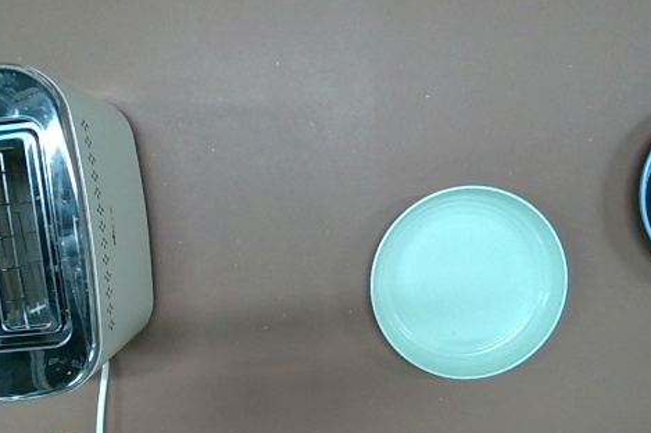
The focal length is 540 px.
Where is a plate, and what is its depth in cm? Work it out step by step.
Position in the image: (471, 268)
Edge pixels: (371, 282), (567, 282)
Size in the image = 567 - 371 = 196 px
Real size ≈ 19.8 cm
Depth = focal length * real size / size in the image = 540 * 19.8 / 196 = 54.6 cm
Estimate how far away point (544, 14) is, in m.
0.53
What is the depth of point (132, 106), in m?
0.56
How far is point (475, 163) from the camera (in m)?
0.55
